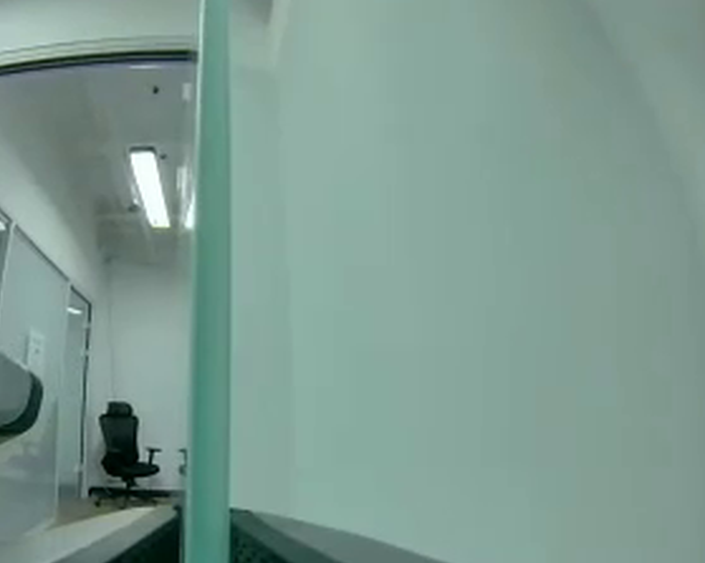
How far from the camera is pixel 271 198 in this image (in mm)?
906

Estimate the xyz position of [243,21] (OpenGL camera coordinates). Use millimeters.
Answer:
(-291, 856, -1117)

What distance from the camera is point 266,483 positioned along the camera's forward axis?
0.688 m

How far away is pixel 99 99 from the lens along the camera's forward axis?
2.273 metres

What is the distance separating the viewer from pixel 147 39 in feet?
3.256

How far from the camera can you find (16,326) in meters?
1.578

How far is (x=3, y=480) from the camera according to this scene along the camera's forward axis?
1234 millimetres

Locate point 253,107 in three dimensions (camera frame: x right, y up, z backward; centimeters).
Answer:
(-24.1, 48.0, -99.2)

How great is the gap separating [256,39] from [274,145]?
0.436m

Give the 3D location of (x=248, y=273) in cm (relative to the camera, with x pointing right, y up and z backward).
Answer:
(-22.4, 2.0, -82.8)

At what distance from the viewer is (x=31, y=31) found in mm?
882

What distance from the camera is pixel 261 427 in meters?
0.723

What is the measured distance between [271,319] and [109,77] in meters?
2.480

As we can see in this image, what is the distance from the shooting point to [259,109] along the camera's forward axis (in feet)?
3.257

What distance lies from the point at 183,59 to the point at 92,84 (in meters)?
1.834
